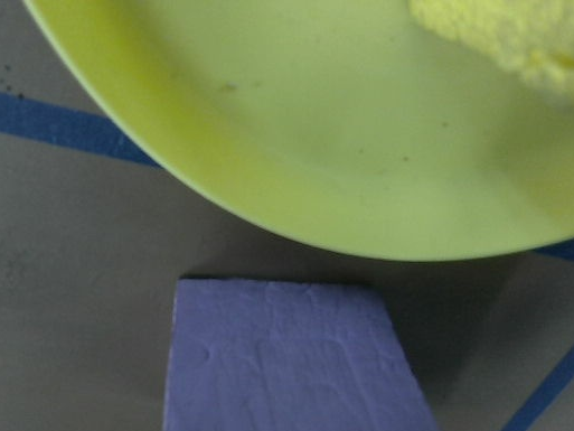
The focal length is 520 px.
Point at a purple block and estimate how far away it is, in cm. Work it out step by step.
Position in the image: (290, 415)
Edges: (165, 408), (429, 408)
Size in pixels = 429 - 165 = 264 px
Real size ~ 6.1 cm
Depth = focal length * real size / size in pixels = 520 * 6.1 / 264 = 12.0 cm
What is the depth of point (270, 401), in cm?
11.8
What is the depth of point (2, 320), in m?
0.161
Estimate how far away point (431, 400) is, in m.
0.190
